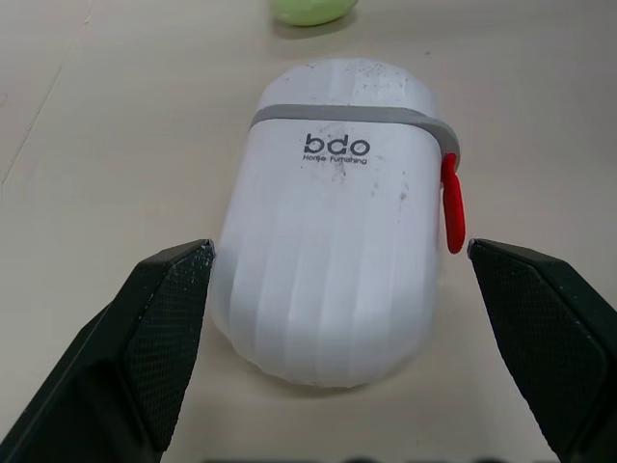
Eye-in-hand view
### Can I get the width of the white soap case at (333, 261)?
6.0cm

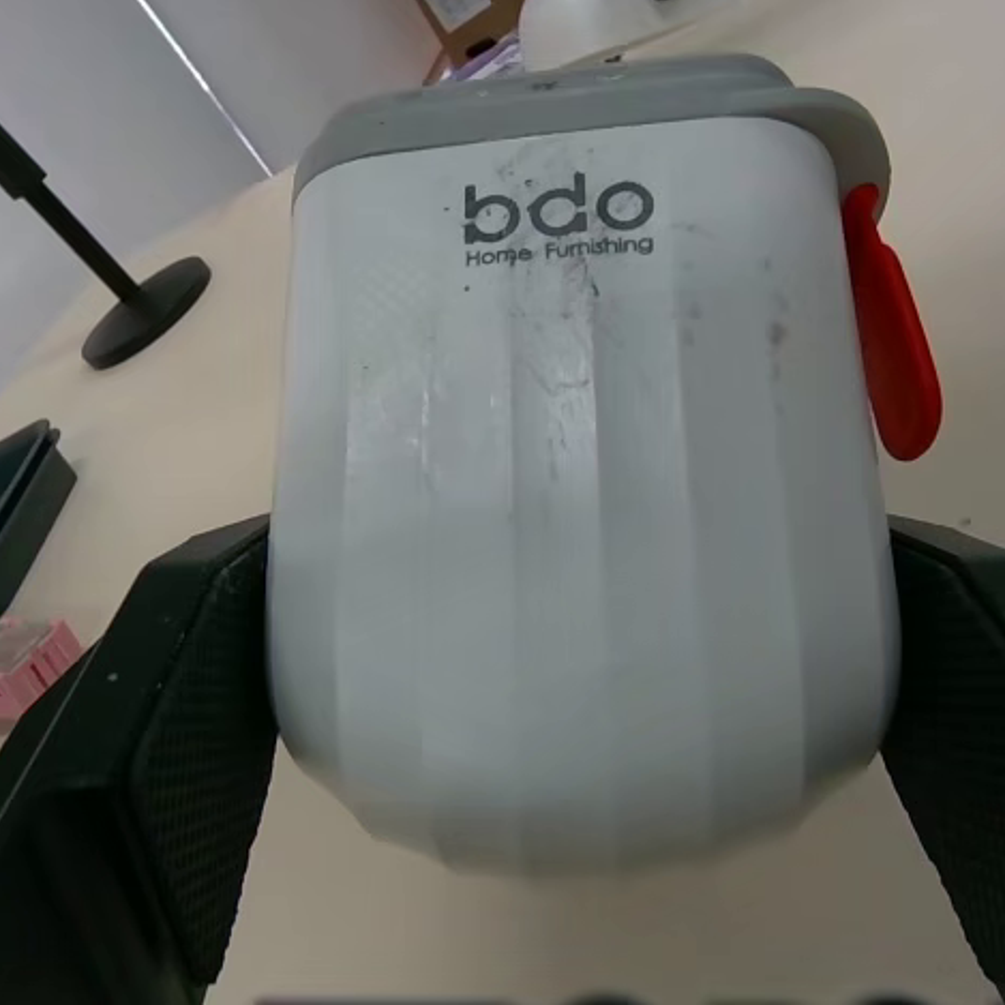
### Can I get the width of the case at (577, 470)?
5.8cm

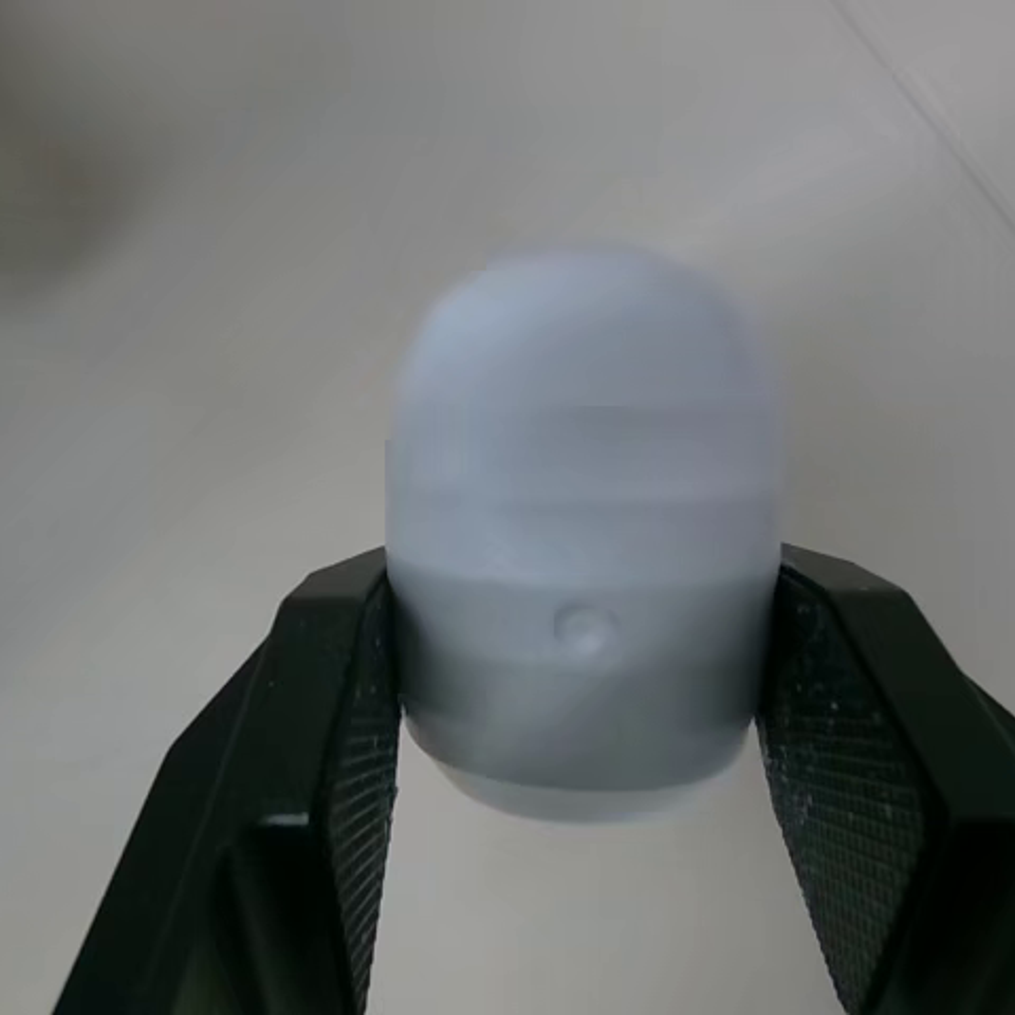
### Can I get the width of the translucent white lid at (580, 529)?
3.9cm

